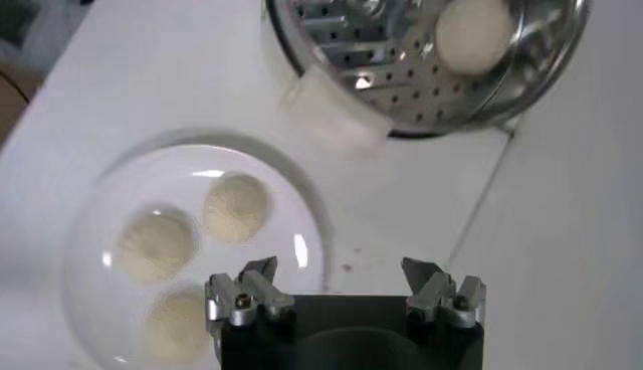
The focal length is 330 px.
Estimate, in the real 3D scene, the distance from the spot at pixel [595, 344] to the spot at pixel [141, 192].
approximately 0.704 metres
When you look at this photo, can you tell me which of the two, the spot at pixel [603, 190] or the spot at pixel [211, 34], is positioned farther away from the camera that took it?
the spot at pixel [603, 190]
Guess how far the spot at pixel [141, 192] is from the lens.
approximately 0.385 metres
